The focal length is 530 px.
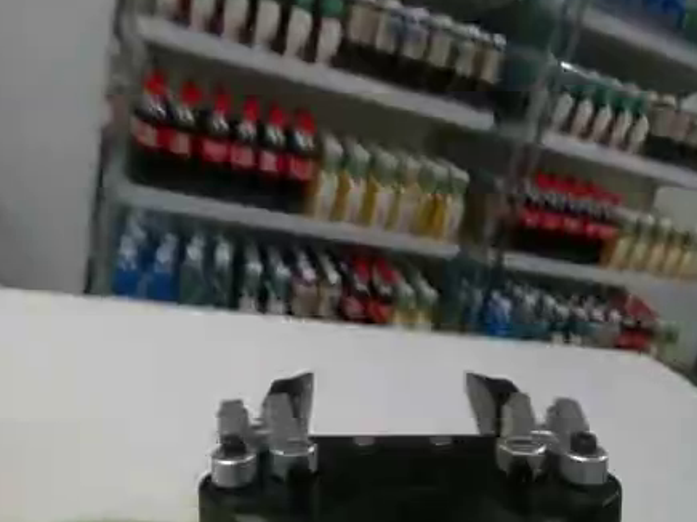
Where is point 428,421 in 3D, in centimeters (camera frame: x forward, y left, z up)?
(48.7, -7.4, -14.8)

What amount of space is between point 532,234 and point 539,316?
0.276m

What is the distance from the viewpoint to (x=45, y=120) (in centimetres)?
162.1

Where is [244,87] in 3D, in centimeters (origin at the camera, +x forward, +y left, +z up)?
(151.6, 29.7, 49.8)

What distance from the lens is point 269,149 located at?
1.276m

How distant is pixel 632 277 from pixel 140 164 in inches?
58.94

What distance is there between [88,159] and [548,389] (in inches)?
62.05

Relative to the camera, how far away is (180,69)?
4.775ft

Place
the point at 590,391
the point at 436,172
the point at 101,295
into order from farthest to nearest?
1. the point at 436,172
2. the point at 101,295
3. the point at 590,391

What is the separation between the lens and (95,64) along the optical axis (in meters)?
1.598

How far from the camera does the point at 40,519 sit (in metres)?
0.296

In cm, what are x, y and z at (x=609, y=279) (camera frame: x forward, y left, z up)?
(166.5, -83.6, -5.8)

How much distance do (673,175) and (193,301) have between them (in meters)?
1.495

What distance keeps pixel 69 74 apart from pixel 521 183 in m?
1.354

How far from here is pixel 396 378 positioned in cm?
54.6

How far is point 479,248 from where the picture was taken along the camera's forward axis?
4.663 feet

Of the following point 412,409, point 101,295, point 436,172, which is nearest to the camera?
point 412,409

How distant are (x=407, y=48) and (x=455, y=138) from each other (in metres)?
0.386

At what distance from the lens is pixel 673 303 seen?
91.34 inches

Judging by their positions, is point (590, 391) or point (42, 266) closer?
point (590, 391)

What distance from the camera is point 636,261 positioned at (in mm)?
1717

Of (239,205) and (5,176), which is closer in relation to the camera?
(239,205)

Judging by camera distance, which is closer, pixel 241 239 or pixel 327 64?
pixel 327 64
